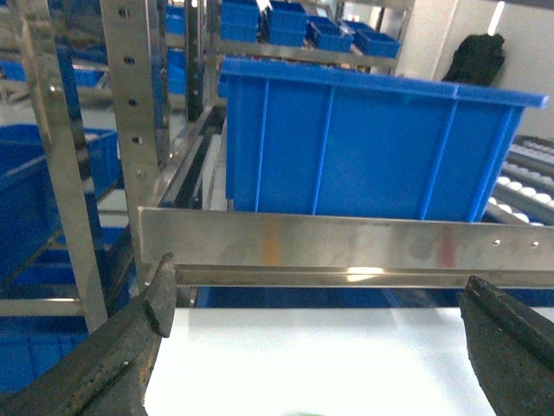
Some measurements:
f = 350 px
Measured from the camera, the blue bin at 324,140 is 14.6 inches away.
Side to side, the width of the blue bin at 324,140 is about 6.2 inches.
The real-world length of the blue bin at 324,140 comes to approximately 12.7 inches.
